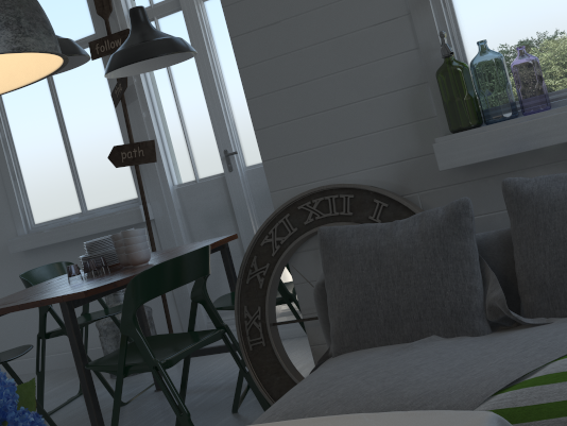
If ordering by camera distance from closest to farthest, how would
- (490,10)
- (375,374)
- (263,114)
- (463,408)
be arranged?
1. (463,408)
2. (375,374)
3. (490,10)
4. (263,114)

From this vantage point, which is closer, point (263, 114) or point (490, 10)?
point (490, 10)

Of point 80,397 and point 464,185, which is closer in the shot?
point 464,185

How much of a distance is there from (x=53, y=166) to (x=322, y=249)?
4834 mm

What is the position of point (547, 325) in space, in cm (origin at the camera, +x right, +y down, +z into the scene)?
(88, 37, 321)

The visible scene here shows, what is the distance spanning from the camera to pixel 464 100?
6.87m

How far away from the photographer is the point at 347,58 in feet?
13.5

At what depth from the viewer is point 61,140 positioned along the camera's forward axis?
26.1ft

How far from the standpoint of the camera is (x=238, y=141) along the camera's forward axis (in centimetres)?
717

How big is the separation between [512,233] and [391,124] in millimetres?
859

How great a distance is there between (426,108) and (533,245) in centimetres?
89

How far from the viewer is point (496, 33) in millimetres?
3892

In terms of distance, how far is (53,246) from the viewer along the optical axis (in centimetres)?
809

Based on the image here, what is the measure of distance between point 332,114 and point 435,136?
0.48 metres

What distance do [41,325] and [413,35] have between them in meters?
3.44

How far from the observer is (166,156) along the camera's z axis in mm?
7494

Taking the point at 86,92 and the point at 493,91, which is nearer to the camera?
the point at 86,92

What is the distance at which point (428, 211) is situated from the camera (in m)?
3.56

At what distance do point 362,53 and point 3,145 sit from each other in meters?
4.95

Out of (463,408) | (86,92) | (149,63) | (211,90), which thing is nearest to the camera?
(463,408)

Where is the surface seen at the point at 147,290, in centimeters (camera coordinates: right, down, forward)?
(-60, 34, 414)

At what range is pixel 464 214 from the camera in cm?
346

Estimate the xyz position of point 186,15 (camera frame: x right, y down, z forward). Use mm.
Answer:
(-741, -1508, 7109)
